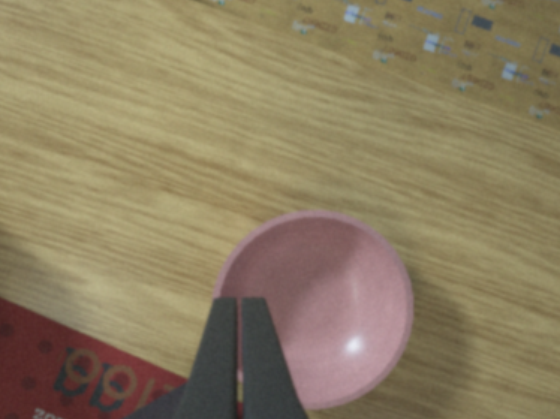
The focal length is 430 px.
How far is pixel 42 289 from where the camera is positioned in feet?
0.654

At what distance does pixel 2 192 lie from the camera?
0.633ft

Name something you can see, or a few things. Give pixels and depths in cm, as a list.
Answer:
- bowl (325,301): 21.3 cm

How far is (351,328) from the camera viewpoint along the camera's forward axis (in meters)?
0.214

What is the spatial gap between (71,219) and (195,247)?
0.201 feet

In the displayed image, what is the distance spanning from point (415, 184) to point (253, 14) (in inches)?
28.28

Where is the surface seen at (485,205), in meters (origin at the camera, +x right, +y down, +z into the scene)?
(0.101, -0.002, 0.223)

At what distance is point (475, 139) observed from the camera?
219 millimetres

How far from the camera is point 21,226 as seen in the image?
19.5cm

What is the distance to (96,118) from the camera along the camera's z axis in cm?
19.5

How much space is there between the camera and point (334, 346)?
213 millimetres

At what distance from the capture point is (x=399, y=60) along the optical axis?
0.867 metres

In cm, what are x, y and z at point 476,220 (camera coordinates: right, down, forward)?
(9.7, 0.5, 22.3)

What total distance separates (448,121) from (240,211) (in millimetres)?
111
